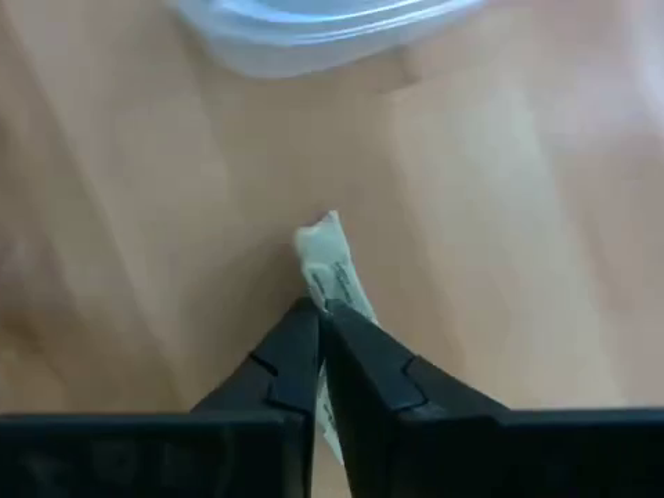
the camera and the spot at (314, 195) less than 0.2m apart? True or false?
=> True.
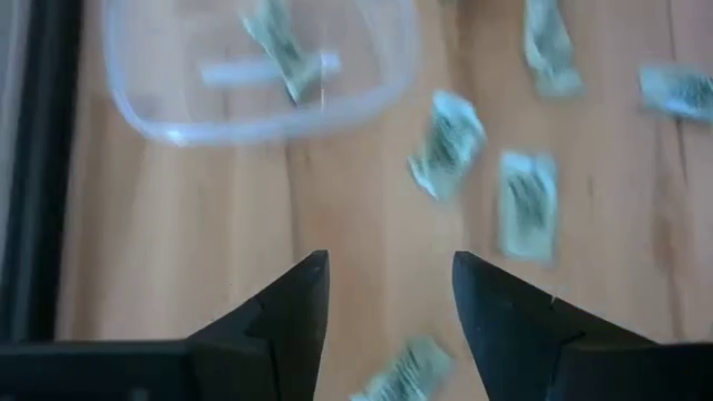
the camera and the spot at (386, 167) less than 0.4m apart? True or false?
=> True.
